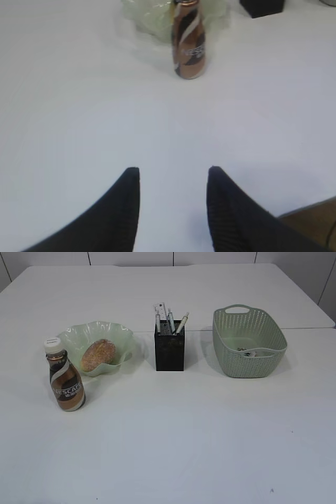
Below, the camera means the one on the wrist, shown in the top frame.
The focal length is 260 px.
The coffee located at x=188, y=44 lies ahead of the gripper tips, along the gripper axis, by 32.2 centimetres.
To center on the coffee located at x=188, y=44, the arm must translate right.
